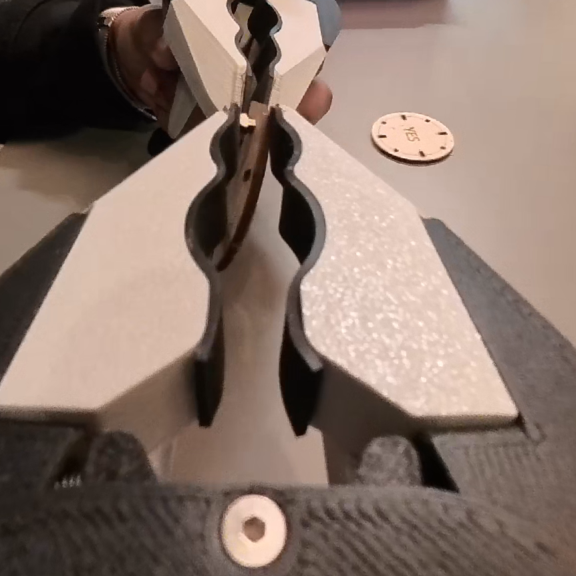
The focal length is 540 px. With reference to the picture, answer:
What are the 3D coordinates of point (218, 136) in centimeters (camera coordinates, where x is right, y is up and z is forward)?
(-1.5, 3.3, 11.2)

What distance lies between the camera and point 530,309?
82 millimetres

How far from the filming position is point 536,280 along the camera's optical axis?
0.280m

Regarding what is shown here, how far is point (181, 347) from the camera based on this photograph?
7.4cm

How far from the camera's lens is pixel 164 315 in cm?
7.8

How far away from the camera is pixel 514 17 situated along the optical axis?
0.465 meters

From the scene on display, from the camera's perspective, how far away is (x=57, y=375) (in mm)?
71

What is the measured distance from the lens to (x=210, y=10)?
0.171 m

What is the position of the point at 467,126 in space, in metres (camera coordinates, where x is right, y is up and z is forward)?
(0.122, 0.113, 0.359)

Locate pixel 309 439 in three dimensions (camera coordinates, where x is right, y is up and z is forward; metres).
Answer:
(0.007, -0.053, 0.228)

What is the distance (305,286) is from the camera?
0.273ft

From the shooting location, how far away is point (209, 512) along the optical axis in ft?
0.188
